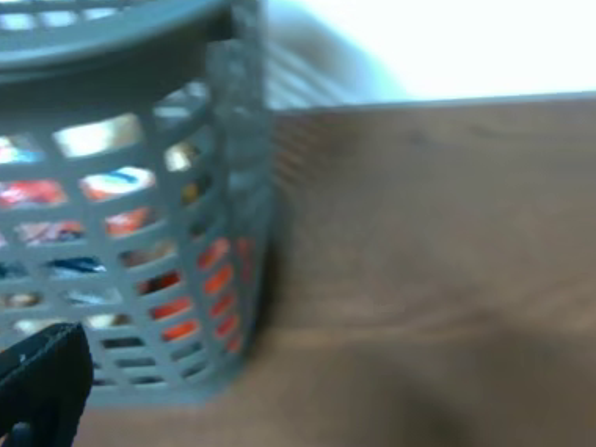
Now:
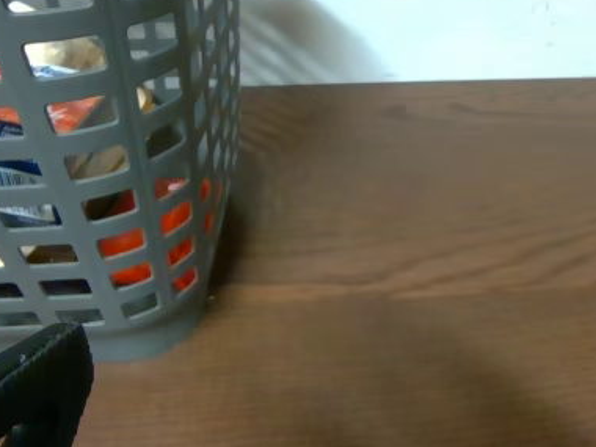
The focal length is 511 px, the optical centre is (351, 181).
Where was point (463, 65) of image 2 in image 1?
[483, 84]
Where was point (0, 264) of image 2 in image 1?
hidden
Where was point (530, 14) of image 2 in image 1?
[550, 34]
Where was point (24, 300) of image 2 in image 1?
hidden
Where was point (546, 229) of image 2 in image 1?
[560, 266]
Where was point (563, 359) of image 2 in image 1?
[570, 402]
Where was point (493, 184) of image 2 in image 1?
[510, 216]
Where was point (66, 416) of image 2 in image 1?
on the gripper
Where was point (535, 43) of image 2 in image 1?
[555, 61]
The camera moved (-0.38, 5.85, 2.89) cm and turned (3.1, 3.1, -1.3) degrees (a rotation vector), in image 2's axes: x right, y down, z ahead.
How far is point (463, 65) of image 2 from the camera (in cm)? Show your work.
Match in image 1: (483, 84)
Lens distortion: small
Without the rotation = (483, 84) rotated by (-3.1, -3.1, 1.3) degrees = (455, 116)
Shift in y = 116 - 65 = 51 px
Pixels from centre = 116 - 181 = -65 px
Depth = (focal length · move down - pixels from centre · move ahead) / shift = (511 · 5.85 - (-65) · 2.89) / 51 = (2989.35 - (-187.85)) / 51 = 3177.2 / 51 = 62.3 cm
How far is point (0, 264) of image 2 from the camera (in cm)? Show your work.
Match in image 1: hidden, so can't triangulate
Depth by eye ≈ 23.2 cm
